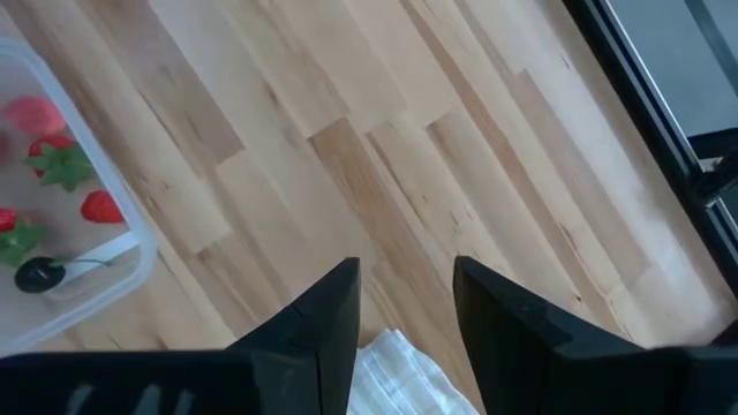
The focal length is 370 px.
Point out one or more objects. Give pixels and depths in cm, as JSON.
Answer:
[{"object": "tupperware", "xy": [69, 232], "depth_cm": 27.5}]

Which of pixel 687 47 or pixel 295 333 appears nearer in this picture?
pixel 295 333

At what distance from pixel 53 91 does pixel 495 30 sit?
1.119 ft

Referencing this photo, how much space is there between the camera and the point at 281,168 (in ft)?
1.000

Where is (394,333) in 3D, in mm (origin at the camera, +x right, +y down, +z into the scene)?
(15, 100, 302)

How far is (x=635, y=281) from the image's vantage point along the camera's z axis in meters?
0.359

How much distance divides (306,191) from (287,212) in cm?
2.2

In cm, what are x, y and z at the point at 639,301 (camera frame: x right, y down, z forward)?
(25.5, 8.9, 36.0)

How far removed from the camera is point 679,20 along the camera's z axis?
1387mm

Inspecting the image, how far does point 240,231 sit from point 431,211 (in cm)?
15.9

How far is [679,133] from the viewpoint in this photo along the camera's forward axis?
0.348 m

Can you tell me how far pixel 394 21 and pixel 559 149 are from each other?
0.190 meters

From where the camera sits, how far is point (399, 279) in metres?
0.319

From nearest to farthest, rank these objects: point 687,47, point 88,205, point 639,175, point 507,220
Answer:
point 88,205, point 507,220, point 639,175, point 687,47

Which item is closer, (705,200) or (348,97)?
(348,97)

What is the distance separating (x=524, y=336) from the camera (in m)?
0.066

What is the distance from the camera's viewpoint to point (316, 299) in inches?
3.04

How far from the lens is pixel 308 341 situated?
0.061 metres
